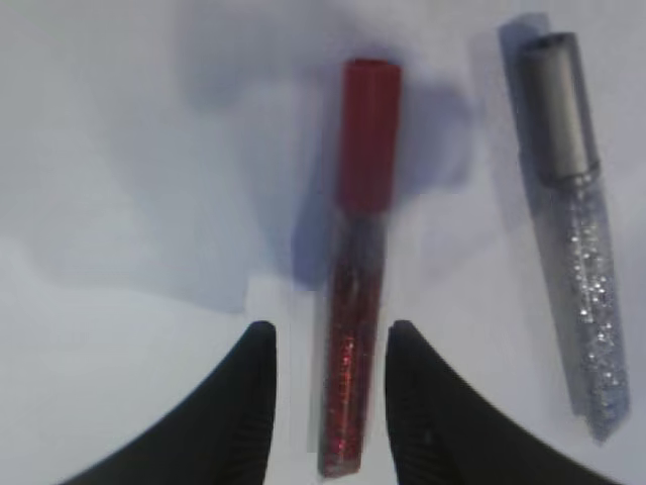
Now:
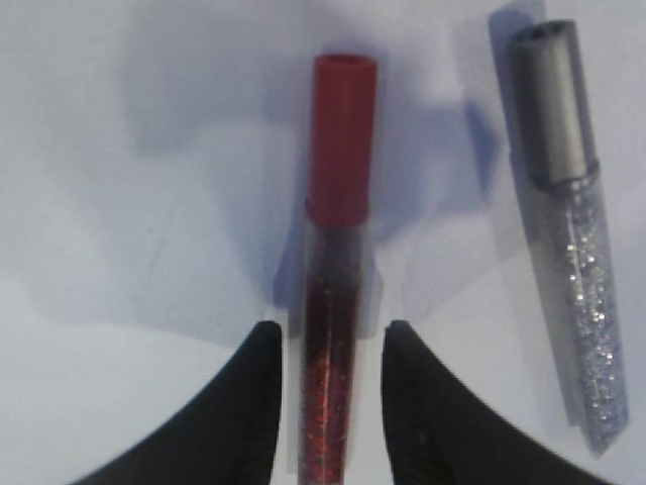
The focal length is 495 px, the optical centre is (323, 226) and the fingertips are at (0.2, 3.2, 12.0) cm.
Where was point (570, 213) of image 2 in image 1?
[574, 207]
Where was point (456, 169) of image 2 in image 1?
[469, 162]
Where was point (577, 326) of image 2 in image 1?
[581, 315]
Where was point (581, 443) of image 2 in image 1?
[585, 430]
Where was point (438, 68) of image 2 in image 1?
[454, 72]
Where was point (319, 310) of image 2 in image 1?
[344, 291]
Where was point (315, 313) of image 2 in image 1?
[340, 293]
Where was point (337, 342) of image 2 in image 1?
[360, 322]
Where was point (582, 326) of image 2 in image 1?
[586, 314]
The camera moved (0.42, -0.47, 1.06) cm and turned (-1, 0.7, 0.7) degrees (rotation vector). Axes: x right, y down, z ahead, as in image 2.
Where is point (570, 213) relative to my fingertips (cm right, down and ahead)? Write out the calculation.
Match in image 1: (574, 207)
Lens distortion: small
Without the rotation = (574, 207) rotated by (1, -0.7, -0.7) degrees = (566, 195)
Parallax in y = 195 - 213 = -18 px
Pixels from centre = 195 - 226 = -31 px
Depth = (focal length * move down - pixels from centre * move ahead) / parallax = (495 * (-0.47) - (-31) * 1.06) / (-18) = (-232.65 - (-32.86)) / (-18) = -199.79 / (-18) = 11.1 cm
Right of the camera = (x - centre x) * depth / focal length = (570 - 323) * 11.1 / 495 = 5.5 cm
Down from the camera = (y - centre y) * depth / focal length = (213 - 226) * 11.1 / 495 = -0.3 cm
From the fingertips = (right, down, depth) - fingertips = (5.5, -0.3, 11.1) - (0.2, 3.2, 12.0) = (5.3, -3.5, -0.9) cm
Between the fingers? no
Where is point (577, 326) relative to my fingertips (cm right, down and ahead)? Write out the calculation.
Match in image 1: (581, 315)
Lens distortion: small
Without the rotation = (581, 315) rotated by (1, -0.7, -0.7) degrees = (574, 302)
Parallax in y = 302 - 326 = -24 px
Pixels from centre = 302 - 226 = 76 px
Depth = (focal length * move down - pixels from centre * move ahead) / parallax = (495 * (-0.47) - 76 * 1.06) / (-24) = (-232.65 - 80.56) / (-24) = -313.21 / (-24) = 13.1 cm
Right of the camera = (x - centre x) * depth / focal length = (577 - 323) * 13.1 / 495 = 6.7 cm
Down from the camera = (y - centre y) * depth / focal length = (326 - 226) * 13.1 / 495 = 2.6 cm
From the fingertips = (right, down, depth) - fingertips = (6.7, 2.6, 13.1) - (0.2, 3.2, 12.0) = (6.5, -0.6, 1.1) cm
Between the fingers? no
